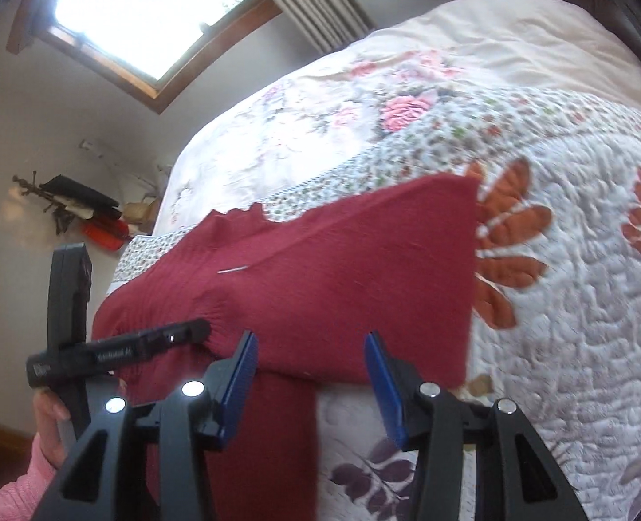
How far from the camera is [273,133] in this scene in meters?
0.80

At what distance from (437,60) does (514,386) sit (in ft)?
2.26

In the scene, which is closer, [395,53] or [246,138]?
[395,53]

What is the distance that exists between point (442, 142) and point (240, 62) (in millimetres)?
1778

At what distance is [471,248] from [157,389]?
357mm

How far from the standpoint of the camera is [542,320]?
6.01 inches

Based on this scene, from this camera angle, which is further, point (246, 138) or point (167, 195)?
point (167, 195)

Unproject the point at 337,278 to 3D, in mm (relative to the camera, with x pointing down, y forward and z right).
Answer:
(13, 198, 13)

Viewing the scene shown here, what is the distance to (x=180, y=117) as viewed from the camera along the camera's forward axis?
1.77 m

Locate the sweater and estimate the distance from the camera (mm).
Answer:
(332,291), 194 mm

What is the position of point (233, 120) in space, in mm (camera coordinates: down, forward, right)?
(-617, 1032, -371)

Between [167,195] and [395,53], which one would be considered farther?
[167,195]

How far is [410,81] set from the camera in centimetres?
52.0

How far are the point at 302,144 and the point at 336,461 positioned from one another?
70.0 cm

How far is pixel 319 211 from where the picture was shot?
0.33m

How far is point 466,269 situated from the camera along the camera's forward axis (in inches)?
6.98

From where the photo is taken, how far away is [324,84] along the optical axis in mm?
749

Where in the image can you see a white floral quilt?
(552, 335)

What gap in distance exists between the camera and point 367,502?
14.4 cm
